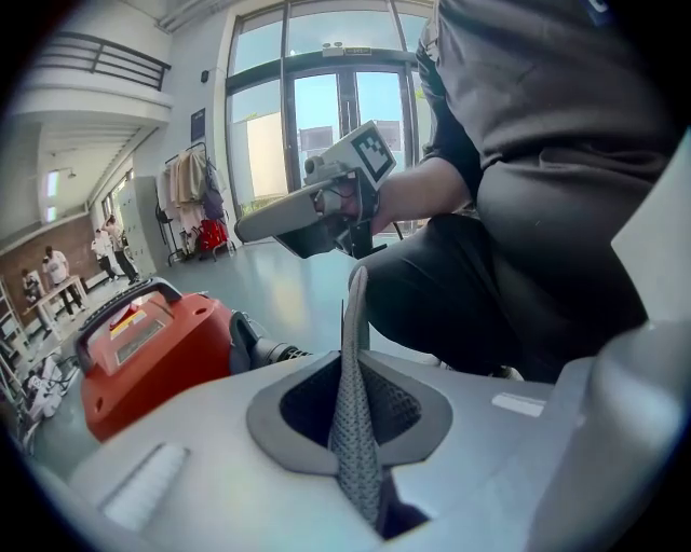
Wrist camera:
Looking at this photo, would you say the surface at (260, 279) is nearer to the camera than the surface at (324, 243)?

no

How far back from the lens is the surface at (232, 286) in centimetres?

approximately 109.8 cm

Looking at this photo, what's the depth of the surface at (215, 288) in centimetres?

approximately 107.6 cm

